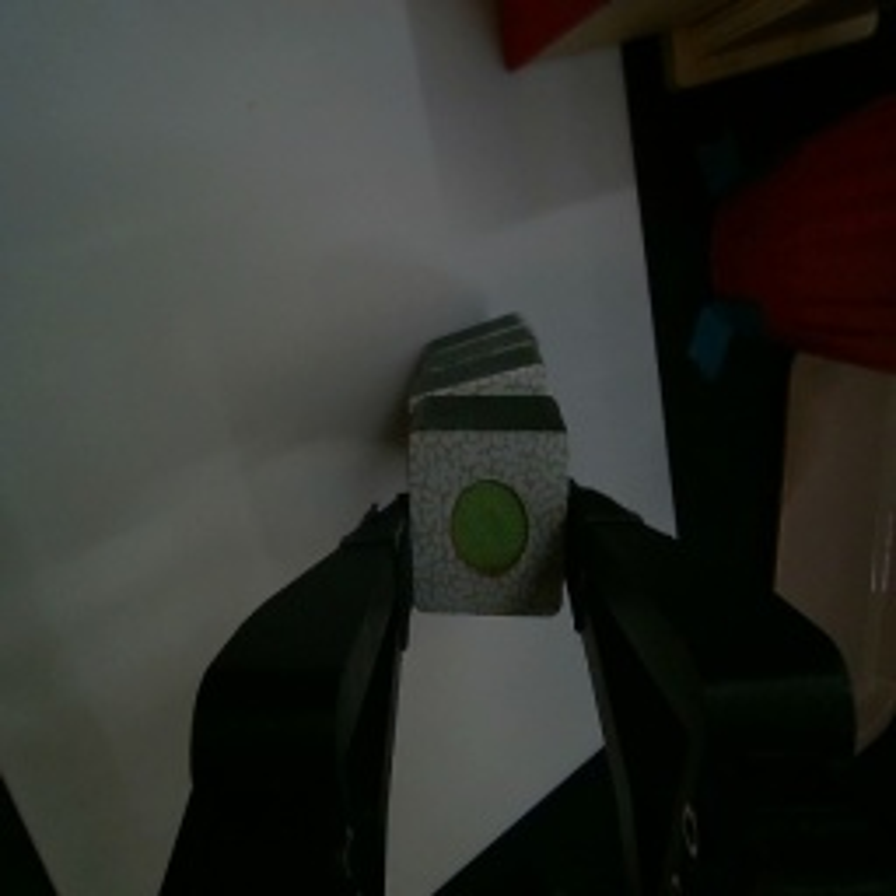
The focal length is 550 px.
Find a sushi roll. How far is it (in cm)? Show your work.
Location: (488, 456)
Endpoints: (407, 467), (565, 467)
Span in the image = 565 − 407 = 158 px
Real span ≈ 3.5 cm
Distance = focal length × real span ÷ span in the image = 550 × 3.5 ÷ 158 = 12.2 cm
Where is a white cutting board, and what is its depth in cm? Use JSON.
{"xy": [211, 316], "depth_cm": 18.2}
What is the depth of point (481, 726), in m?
0.253
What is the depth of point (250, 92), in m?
0.178
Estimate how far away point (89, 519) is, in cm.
17.3
